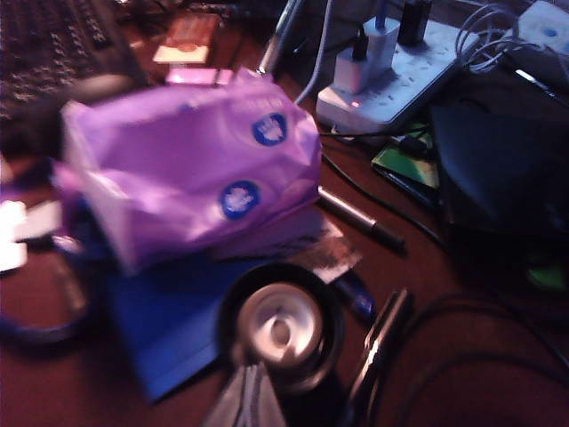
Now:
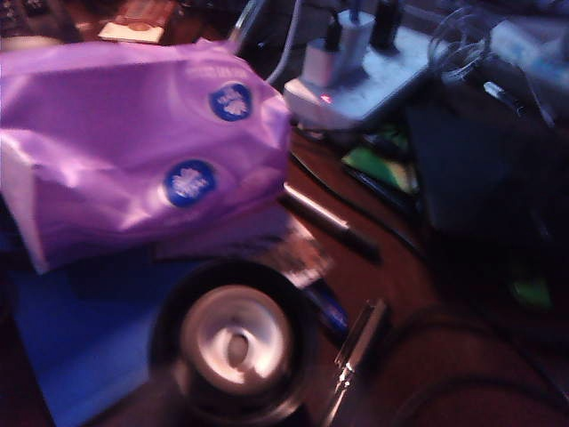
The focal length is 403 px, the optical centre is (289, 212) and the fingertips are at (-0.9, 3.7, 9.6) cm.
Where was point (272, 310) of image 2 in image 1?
[307, 303]
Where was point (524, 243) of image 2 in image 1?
[537, 234]
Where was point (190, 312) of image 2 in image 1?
[244, 306]
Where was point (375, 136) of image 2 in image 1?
[403, 137]
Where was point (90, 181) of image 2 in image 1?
[163, 206]
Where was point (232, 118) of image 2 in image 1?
[270, 143]
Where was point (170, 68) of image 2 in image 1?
[219, 106]
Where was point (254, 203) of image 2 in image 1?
[293, 209]
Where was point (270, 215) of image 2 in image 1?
[307, 217]
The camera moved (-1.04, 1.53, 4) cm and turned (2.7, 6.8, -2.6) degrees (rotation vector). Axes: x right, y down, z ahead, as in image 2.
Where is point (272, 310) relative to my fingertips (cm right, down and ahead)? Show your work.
In image 1: (307, 303)
Lens distortion: small
Corrected for the turn = (307, 303) rotated by (-2.7, -6.8, 2.6) degrees = (254, 323)
Parallax in x = 254 - 272 = -18 px
Pixels from centre = 254 - 289 = -35 px
Depth = (focal length * move right - pixels from centre * move ahead) / parallax = (403 * (-1.04) - (-35) * 4) / (-18) = (-419.12 - (-140)) / (-18) = -279.12 / (-18) = 15.5 cm
Right of the camera = (x - centre x) * depth / focal length = (272 - 289) * 15.5 / 403 = -0.7 cm
Down from the camera = (y - centre y) * depth / focal length = (310 - 212) * 15.5 / 403 = 3.8 cm
From the fingertips = (right, down, depth) - fingertips = (-0.7, 3.8, 15.5) - (-0.9, 3.7, 9.6) = (0.2, 0.1, 5.9) cm
Between the fingers? no
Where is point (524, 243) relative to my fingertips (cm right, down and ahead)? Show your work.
In image 1: (537, 234)
Lens distortion: small
Corrected for the turn = (537, 234) rotated by (-2.7, -6.8, 2.6) degrees = (475, 261)
Parallax in x = 475 - 524 = -49 px
Pixels from centre = 475 - 289 = 186 px
Depth = (focal length * move right - pixels from centre * move ahead) / parallax = (403 * (-1.04) - 186 * 4) / (-49) = (-419.12 - 744) / (-49) = -1163.12 / (-49) = 23.7 cm
Right of the camera = (x - centre x) * depth / focal length = (524 - 289) * 23.7 / 403 = 13.8 cm
Down from the camera = (y - centre y) * depth / focal length = (243 - 212) * 23.7 / 403 = 1.8 cm
From the fingertips = (right, down, depth) - fingertips = (13.8, 1.8, 23.7) - (-0.9, 3.7, 9.6) = (14.7, -1.9, 14.1) cm
Between the fingers? no
